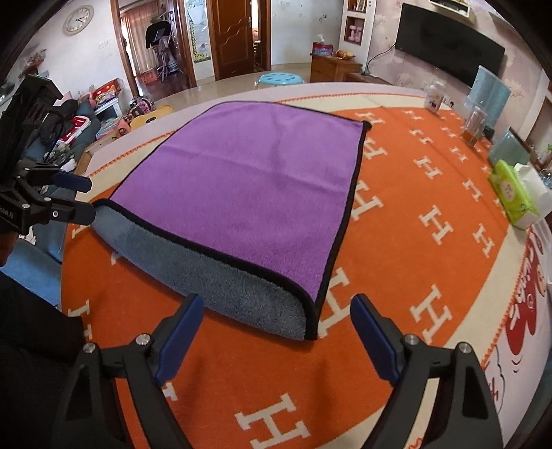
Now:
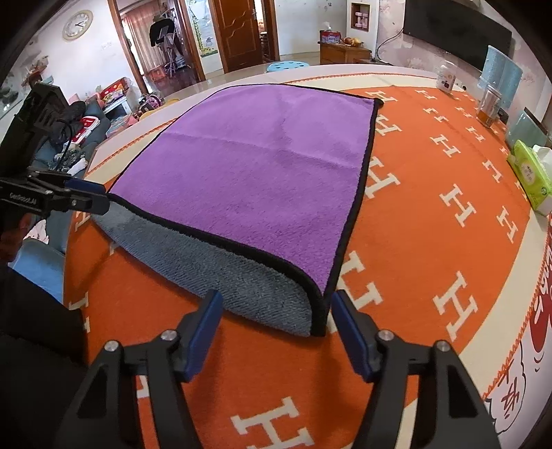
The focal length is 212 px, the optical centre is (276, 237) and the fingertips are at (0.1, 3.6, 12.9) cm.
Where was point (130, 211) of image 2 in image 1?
[134, 223]
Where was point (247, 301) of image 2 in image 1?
[250, 310]
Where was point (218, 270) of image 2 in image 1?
[224, 283]
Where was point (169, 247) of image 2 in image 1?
[175, 260]
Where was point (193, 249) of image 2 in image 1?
[199, 263]
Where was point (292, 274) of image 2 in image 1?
[289, 287]
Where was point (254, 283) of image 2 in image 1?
[256, 294]
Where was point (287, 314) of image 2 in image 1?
[284, 321]
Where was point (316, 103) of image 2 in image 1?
[309, 126]
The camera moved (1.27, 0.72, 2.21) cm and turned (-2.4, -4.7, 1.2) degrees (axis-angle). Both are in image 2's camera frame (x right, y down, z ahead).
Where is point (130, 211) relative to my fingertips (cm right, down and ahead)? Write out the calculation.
Match in image 1: (134, 223)
Lens distortion: too large to triangulate
Depth ~ 17.5 cm
Right of the camera ~ -14.7 cm
Down from the camera ~ -2.6 cm
From the fingertips = (right, down, depth) - fingertips = (-14.7, -2.6, 17.5) - (0.1, 3.6, 12.9) = (-14.8, -6.2, 4.6) cm
Between the fingers? no
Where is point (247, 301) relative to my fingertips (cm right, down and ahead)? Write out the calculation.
Match in image 1: (250, 310)
Lens distortion: small
Corrected for the turn = (250, 310) rotated by (2.4, 4.7, -1.2) degrees = (269, 300)
Shift in x = 269 - 247 = 22 px
Pixels from centre = 269 - 276 = -7 px
Depth = (focal length * move right - pixels from centre * move ahead) / shift = (212 * 1.27 - (-7) * 2.21) / 22 = (269.24 - (-15.47)) / 22 = 284.71 / 22 = 12.9 cm
Right of the camera ~ -1.9 cm
Down from the camera ~ 4.0 cm
From the fingertips = (right, down, depth) - fingertips = (-1.9, 4.0, 12.9) - (0.1, 3.6, 12.9) = (-2.0, 0.4, 0.0) cm
Between the fingers? yes
